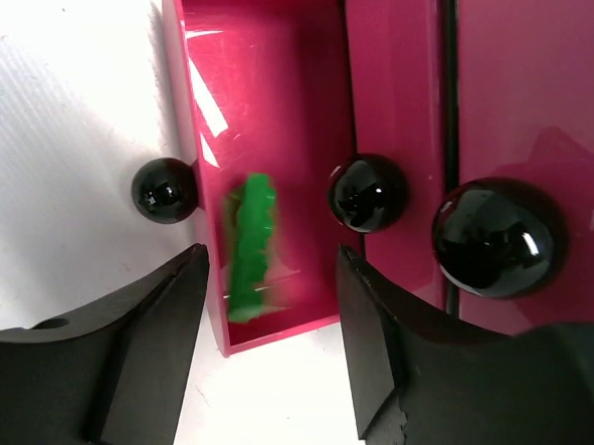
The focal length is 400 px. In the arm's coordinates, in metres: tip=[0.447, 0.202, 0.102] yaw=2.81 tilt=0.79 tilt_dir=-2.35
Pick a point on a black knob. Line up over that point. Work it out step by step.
Black knob: pixel (163, 186)
Going straight down, the gripper lands at: (224, 216)
Gap right in the picture ≈ -0.034 m
Gap up in the picture ≈ 0.022 m
Picture right, in the arm's axes = (cos(yaw), sin(yaw)) = (cos(2.81), sin(2.81)) = (-0.946, 0.326)
Picture up, in the arm's axes = (-sin(yaw), cos(yaw)) = (-0.326, -0.946)
Move = gap right · picture right + gap up · picture up = -0.034 · (-0.946, 0.326) + 0.022 · (-0.326, -0.946) = (0.025, -0.032) m
New position = tip + move = (0.447, 0.202) + (0.025, -0.032) = (0.472, 0.170) m
Length of the move = √(0.025² + (-0.032)²) = 0.041 m
Lined up before the move (within 0.02 m)? 0.041 ≥ 0.02, so no
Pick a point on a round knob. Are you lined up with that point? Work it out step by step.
Round knob: pixel (499, 229)
Going straight down, the gripper lands at: (224, 216)
Gap right in the picture ≈ 0.025 m
Gap up in the picture ≈ 0.025 m, after correcting for the viewing angle (in raw pixels, the point is below the landing spot)
Picture right, in the arm's axes = (cos(yaw), sin(yaw)) = (cos(2.81), sin(2.81)) = (-0.946, 0.326)
Picture up, in the arm's axes = (-sin(yaw), cos(yaw)) = (-0.326, -0.946)
Move = gap right · picture right + gap up · picture up = 0.025 · (-0.946, 0.326) + 0.025 · (-0.326, -0.946) = (-0.032, -0.015) m
New position = tip + move = (0.447, 0.202) + (-0.032, -0.015) = (0.415, 0.187) m
Length of the move = √((-0.032)² + (-0.015)²) = 0.035 m
Lined up (within 0.02 m)? 0.035 ≥ 0.02, so no
